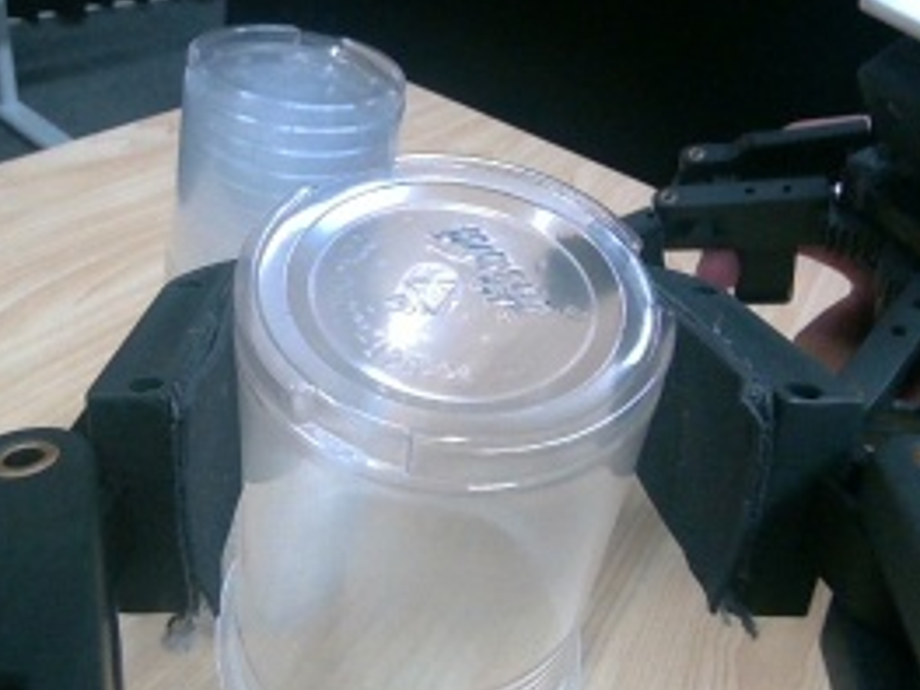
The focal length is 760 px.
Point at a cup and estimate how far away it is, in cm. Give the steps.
Pixel: (453, 327)
Edge pixels: (242, 430), (636, 451)
Apparent size = sqrt((636 - 242)^2 + (451 - 430)^2) = 395 px
Real size ≈ 4.4 cm
Distance = focal length * real size / apparent size = 760 * 4.4 / 395 = 8.5 cm
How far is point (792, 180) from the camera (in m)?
0.230
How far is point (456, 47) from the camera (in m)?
1.260
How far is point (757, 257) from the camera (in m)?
0.239
